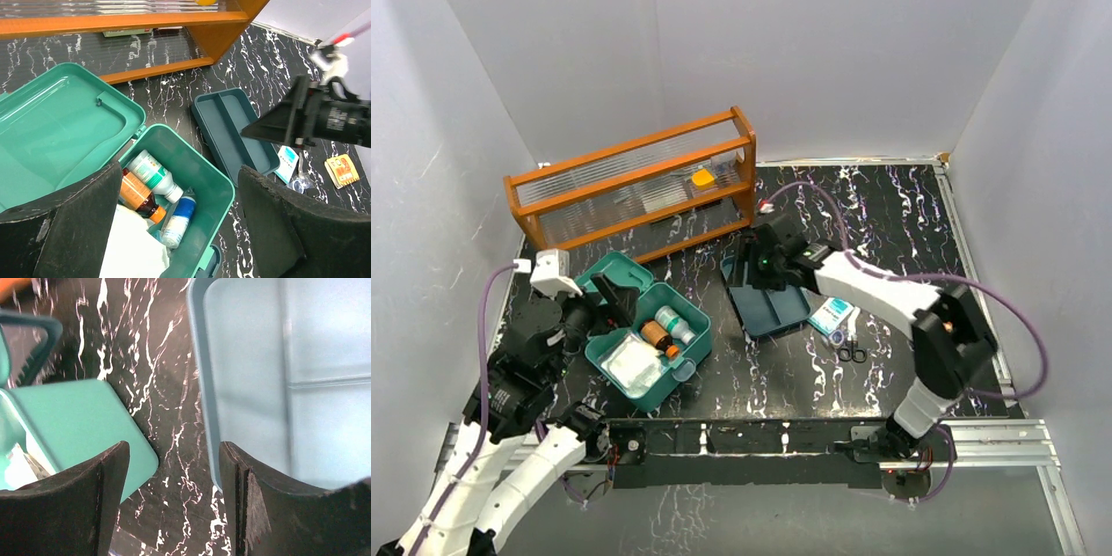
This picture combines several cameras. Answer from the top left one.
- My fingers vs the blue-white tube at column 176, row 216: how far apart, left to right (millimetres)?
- Looks like 6 millimetres to the left.
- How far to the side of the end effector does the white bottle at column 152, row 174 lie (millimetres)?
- Should be 45 millimetres to the left.
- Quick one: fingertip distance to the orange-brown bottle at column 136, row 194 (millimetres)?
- Something like 214 millimetres.
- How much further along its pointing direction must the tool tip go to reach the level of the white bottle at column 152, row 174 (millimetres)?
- Close to 112 millimetres.
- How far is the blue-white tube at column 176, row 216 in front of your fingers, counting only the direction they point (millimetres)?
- 57 millimetres in the pointing direction.
